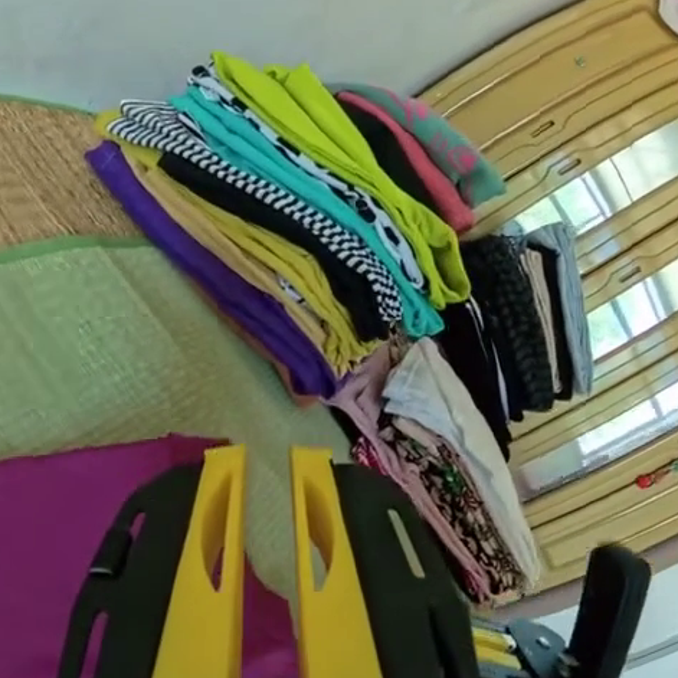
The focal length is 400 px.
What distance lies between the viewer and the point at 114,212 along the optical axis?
0.39 metres

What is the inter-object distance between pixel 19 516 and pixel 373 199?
1.219 feet

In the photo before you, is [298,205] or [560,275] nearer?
[298,205]

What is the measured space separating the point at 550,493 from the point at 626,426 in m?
0.37

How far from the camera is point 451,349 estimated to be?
0.95 meters

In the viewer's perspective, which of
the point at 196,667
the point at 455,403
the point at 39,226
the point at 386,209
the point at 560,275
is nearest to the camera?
the point at 196,667

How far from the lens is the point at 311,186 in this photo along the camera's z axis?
0.38 m

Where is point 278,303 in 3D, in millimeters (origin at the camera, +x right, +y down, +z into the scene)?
(-60, -38, 418)

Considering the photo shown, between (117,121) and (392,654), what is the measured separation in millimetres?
492

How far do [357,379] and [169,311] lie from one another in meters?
0.29

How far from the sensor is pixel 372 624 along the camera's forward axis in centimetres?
6.3

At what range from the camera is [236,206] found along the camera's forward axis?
391 mm

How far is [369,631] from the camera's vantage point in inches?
2.40

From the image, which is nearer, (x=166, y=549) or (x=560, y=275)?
(x=166, y=549)

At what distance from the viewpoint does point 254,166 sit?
0.38 m

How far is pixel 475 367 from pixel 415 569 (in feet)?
3.00

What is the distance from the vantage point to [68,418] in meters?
0.21

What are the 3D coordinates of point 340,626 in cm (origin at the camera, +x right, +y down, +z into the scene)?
(0.2, 5.1, 6.1)

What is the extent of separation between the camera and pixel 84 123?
455mm

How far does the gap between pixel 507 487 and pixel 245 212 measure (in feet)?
1.74

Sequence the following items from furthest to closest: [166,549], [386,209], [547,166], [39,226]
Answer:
[547,166], [386,209], [39,226], [166,549]

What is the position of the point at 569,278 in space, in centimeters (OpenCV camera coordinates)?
(54.5, -17.3, 91.8)

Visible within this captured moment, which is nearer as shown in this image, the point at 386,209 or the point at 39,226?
the point at 39,226
